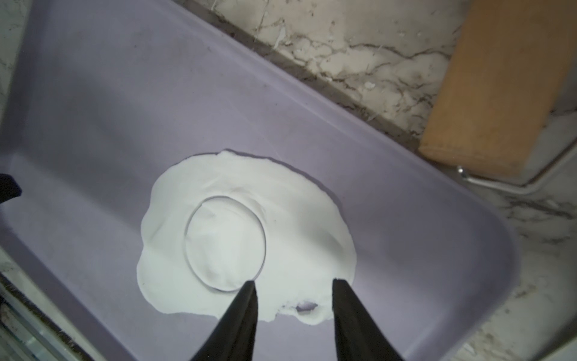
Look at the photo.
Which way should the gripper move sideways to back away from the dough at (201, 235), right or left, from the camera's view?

Right

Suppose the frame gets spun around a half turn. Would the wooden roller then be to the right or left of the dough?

Left

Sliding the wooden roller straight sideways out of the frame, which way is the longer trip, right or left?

Left

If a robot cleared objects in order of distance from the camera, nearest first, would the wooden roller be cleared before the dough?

Yes

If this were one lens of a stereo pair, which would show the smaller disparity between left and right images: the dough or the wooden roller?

The dough

